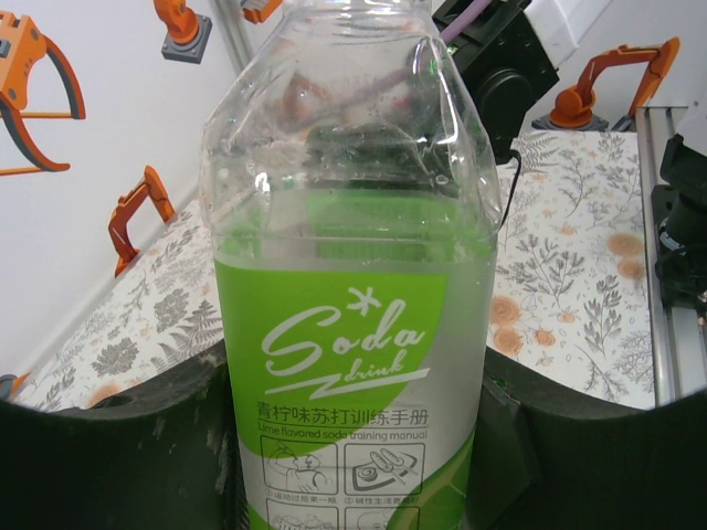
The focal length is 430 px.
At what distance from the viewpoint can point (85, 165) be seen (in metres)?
0.638

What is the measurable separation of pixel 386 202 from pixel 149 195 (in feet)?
2.548

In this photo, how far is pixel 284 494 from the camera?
84mm

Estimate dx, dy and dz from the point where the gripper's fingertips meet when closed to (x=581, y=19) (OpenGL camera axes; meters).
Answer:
(0.128, 0.156, -0.089)

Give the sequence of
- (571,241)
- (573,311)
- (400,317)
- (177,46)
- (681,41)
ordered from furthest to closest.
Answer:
(177,46), (681,41), (571,241), (573,311), (400,317)

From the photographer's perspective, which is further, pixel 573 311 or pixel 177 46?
pixel 177 46

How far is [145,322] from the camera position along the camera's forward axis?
0.593 m

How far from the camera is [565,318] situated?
472 millimetres

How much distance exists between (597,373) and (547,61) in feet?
1.035

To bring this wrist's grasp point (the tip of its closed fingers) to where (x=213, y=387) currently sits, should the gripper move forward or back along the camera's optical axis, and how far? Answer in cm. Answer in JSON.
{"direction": "back", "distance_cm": 6.2}

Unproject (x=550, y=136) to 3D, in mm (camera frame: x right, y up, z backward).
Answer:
(329, 212, -702)

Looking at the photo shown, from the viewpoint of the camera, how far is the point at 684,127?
1.381 ft

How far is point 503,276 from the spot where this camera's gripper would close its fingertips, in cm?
42.1

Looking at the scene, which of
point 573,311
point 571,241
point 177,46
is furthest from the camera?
point 177,46

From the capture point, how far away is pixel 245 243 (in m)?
0.071

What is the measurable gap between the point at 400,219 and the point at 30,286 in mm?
689

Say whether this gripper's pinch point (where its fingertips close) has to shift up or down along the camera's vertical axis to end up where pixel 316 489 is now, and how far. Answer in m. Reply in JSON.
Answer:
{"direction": "down", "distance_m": 0.024}

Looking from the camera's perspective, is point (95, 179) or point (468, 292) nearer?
point (468, 292)

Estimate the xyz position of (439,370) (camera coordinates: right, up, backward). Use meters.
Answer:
(0.016, -0.018, -0.076)

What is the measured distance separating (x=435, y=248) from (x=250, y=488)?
2.47 inches

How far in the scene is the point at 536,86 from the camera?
0.252 meters

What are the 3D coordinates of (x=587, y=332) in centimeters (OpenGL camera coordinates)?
(25.2, -7.1, -45.5)

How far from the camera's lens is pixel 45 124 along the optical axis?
1.904 ft

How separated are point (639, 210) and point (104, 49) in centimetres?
78.8

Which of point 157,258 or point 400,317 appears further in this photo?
point 157,258

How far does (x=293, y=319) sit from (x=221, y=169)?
2.9cm

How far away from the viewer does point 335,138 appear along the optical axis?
0.072 m
